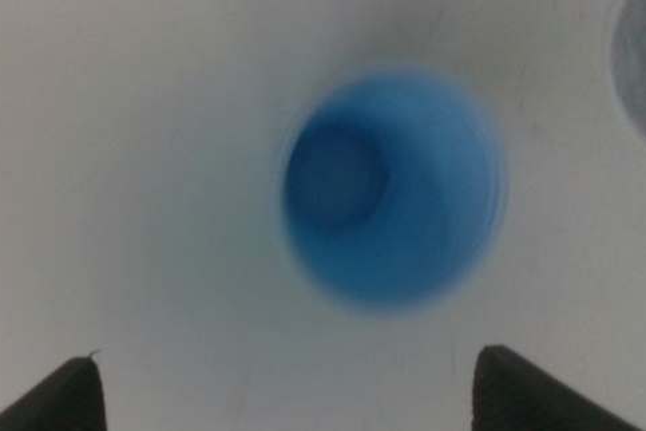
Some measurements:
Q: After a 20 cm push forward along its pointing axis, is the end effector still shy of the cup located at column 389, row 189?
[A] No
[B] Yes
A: A
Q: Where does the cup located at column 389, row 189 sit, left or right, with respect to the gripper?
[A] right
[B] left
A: A
